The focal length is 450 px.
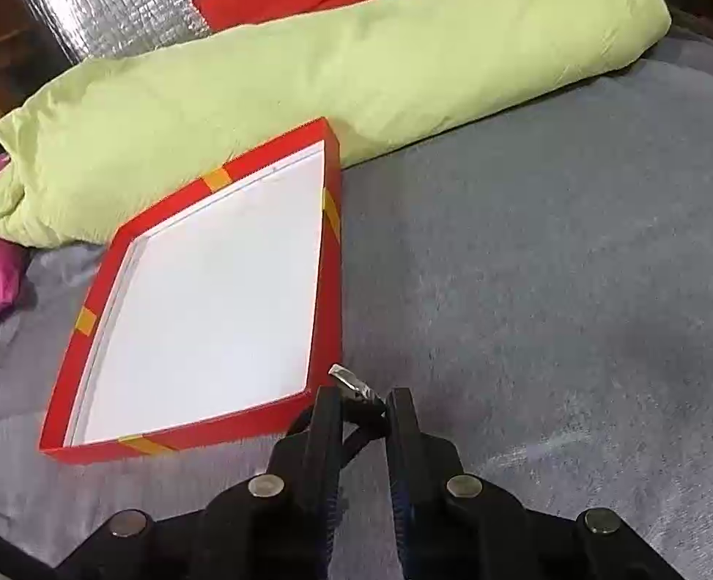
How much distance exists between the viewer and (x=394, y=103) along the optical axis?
35.1cm

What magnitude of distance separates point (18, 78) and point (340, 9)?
877 mm

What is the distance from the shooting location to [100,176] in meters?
0.411

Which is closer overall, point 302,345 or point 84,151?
point 302,345

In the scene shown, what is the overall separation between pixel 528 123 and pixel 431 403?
0.249 metres

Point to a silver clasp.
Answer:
[351, 379]

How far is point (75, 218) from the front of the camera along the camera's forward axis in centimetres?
43.2

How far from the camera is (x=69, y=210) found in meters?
0.424

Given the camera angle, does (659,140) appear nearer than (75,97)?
Yes

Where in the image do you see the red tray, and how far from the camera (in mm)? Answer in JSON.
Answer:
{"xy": [325, 279], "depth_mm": 251}

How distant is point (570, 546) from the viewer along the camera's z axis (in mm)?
63

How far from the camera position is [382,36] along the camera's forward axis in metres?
0.345

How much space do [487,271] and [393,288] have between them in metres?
0.056

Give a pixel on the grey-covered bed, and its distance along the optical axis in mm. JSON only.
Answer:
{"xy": [607, 315], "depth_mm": 196}

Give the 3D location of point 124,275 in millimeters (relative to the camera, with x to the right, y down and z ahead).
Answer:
(-243, -15, 430)

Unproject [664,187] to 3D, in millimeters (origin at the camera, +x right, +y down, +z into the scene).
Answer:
(192, -63, 229)

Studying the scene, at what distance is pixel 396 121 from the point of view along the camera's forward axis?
358 mm

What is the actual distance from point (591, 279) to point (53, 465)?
41.2 centimetres

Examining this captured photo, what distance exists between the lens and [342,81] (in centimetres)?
35.7

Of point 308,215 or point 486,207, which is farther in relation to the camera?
point 308,215
